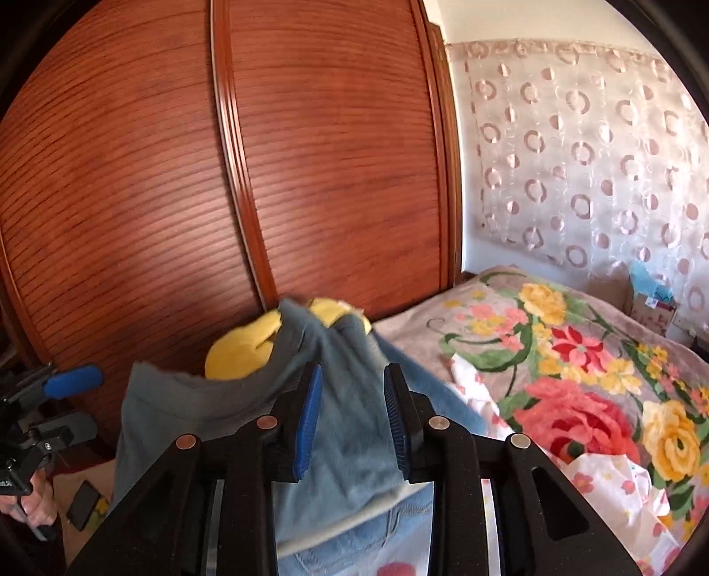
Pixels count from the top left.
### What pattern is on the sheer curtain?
Circles and rings

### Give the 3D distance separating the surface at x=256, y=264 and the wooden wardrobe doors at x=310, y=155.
about 31.1 cm

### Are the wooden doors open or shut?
Shut

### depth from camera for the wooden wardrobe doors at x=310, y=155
about 64.0 cm

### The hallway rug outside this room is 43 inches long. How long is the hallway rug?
The hallway rug is 43 inches long.

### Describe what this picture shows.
A gripper's black jaws reach towards a pile of clothes on a bed with a floral cover, with a large wooden wardrobe and a curtain behind.

